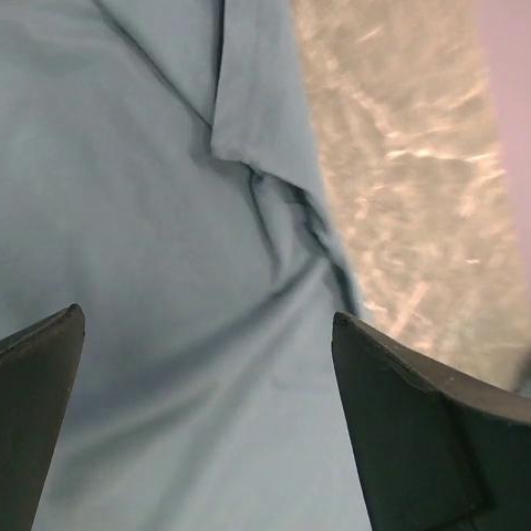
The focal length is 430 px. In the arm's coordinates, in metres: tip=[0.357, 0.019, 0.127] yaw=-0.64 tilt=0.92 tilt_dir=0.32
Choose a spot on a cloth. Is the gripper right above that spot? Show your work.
Cloth: pixel (107, 155)
Spot straight below the gripper: (93, 271)
Gap right in the image ≈ 0.010 m
Gap up in the image ≈ 0.062 m
Image right, in the arm's axes = (cos(yaw), sin(yaw)) = (cos(-0.64), sin(-0.64)) = (0.802, -0.597)
Image up, in the arm's axes = (-sin(yaw), cos(yaw)) = (0.597, 0.802)
Move = gap right * image right + gap up * image up = 0.010 * (0.802, -0.597) + 0.062 * (0.597, 0.802) = (0.045, 0.044) m
Target = tip + move = (0.357, 0.019) + (0.045, 0.044) = (0.402, 0.063) m
Length of the move = sqrt(0.045^2 + 0.044^2) = 0.063 m
Lined up (within 0.02 m)? 0.063 >= 0.02, so no
